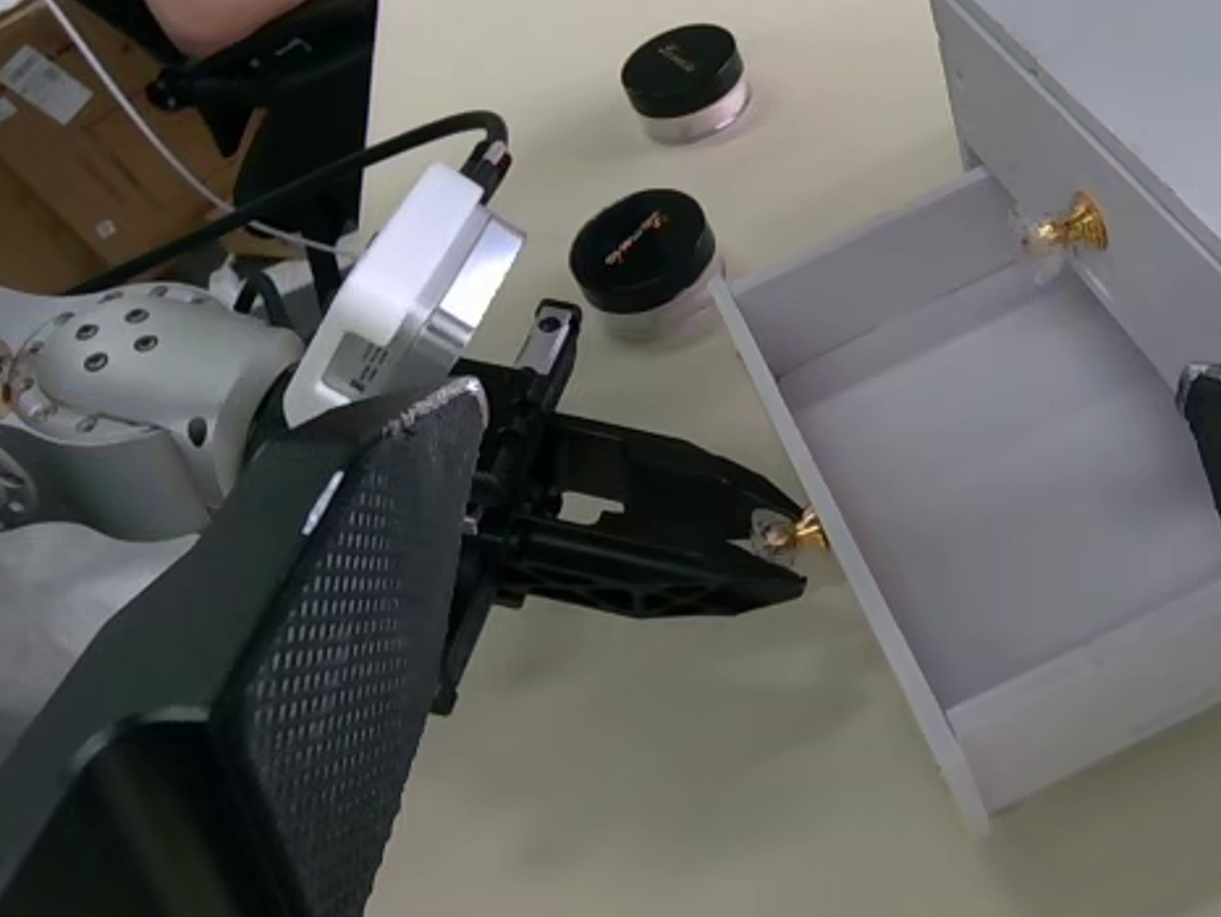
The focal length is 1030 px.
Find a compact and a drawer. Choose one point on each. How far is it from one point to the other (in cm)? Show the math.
Compact: pixel (687, 74), depth ≈ 42.8 cm
Drawer: pixel (994, 459), depth ≈ 28.8 cm
Gap in the image plane ≈ 16.9 cm
Depth gap = 42.8 − 28.8 = 14.0 cm
Distance = √(gap in the image plane² + depth gap²) = √(16.9² + 14.0²) = 21.9 cm
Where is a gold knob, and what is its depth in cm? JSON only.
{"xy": [1083, 229], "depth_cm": 22.6}
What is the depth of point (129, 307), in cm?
26.7
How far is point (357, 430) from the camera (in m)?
0.078
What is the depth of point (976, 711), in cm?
20.6
